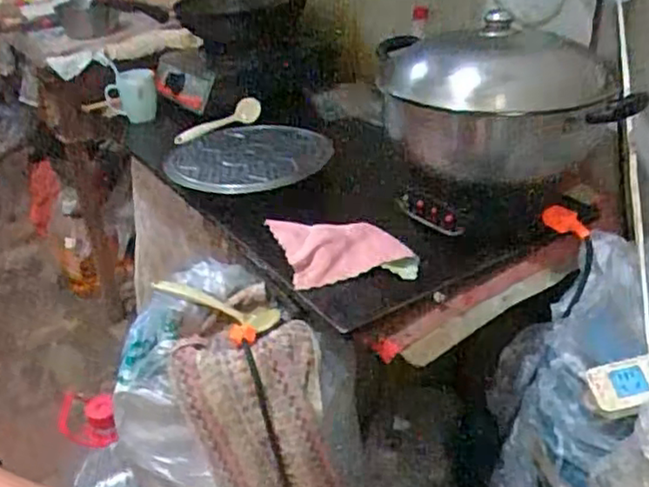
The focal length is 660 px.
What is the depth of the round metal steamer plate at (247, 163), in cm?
120.6
